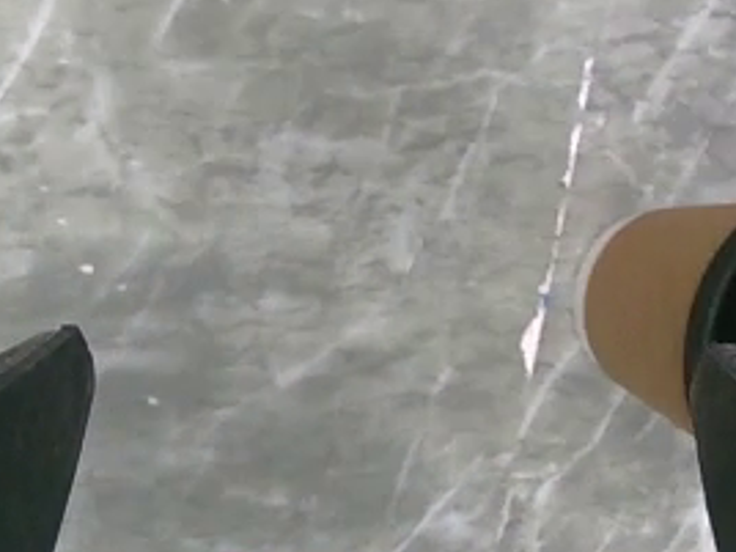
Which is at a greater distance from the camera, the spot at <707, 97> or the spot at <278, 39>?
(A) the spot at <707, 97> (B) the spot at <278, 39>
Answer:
(A)
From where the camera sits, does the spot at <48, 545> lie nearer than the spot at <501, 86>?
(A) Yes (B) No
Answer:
(A)
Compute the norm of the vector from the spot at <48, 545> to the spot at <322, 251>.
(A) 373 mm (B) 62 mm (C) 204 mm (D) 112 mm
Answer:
(C)
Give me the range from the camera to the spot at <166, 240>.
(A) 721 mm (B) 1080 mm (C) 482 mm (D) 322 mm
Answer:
(D)
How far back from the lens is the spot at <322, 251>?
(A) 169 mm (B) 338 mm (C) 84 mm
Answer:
(B)
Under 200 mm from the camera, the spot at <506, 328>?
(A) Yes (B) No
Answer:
(B)
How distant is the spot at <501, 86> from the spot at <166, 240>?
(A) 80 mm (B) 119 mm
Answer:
(B)
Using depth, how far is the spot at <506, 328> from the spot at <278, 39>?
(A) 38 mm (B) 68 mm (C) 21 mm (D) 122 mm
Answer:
(D)
